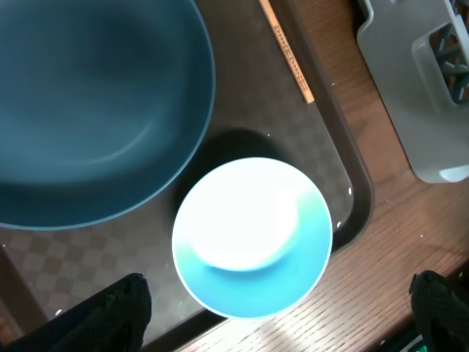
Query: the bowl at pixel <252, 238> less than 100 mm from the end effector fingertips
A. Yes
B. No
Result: B
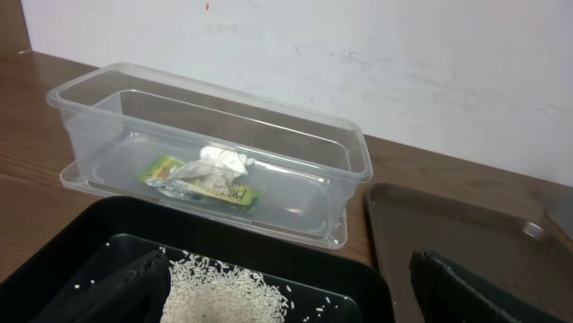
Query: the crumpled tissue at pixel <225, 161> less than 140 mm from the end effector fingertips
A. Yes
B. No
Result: B
